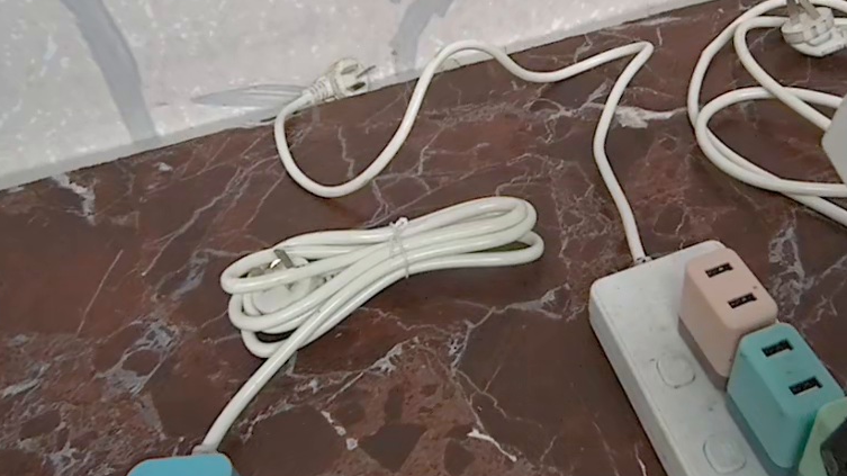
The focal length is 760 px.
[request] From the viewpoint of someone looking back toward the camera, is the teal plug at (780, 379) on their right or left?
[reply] Left.
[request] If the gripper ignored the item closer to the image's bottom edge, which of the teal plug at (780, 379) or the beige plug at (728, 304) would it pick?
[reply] The beige plug.
